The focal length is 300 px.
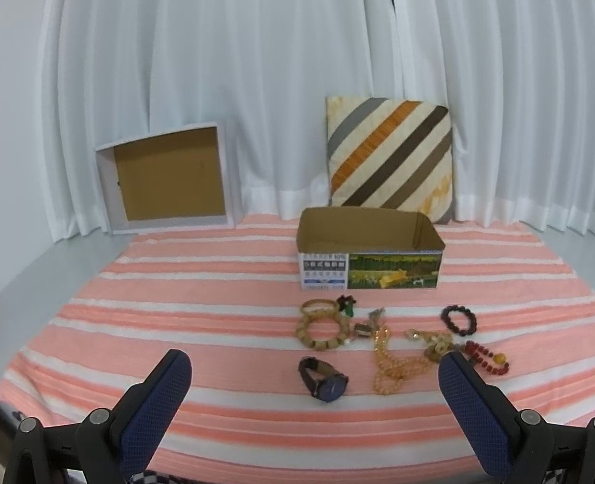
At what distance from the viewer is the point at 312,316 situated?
0.49m

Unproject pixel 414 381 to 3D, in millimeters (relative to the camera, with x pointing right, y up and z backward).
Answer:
(159, -188, -349)

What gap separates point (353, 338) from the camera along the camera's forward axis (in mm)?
440

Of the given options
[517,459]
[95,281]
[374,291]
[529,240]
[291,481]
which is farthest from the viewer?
[529,240]

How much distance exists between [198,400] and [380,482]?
250 mm

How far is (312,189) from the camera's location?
907mm

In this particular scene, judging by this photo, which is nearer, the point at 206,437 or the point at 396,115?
the point at 206,437

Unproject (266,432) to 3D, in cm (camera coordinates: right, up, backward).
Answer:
(-4.0, -22.2, -29.4)

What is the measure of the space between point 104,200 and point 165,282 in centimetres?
51.8

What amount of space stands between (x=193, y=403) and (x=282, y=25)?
0.91 metres

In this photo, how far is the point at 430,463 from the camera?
23.5cm

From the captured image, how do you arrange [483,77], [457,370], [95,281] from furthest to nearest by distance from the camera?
[483,77], [95,281], [457,370]

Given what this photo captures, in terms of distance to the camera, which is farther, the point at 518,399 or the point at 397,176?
the point at 397,176

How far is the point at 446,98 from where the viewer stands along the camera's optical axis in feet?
2.57

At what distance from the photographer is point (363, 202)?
84.1 centimetres

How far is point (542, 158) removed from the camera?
76.2 cm

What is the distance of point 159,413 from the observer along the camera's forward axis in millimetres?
75

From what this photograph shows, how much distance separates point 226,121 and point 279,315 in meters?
0.55

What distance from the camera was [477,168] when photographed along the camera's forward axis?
2.637 ft

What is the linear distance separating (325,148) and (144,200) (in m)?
0.64

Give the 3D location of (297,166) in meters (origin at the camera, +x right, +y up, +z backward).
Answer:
(-0.001, 0.221, -0.848)

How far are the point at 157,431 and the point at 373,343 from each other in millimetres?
402

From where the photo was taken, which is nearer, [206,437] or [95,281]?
[206,437]
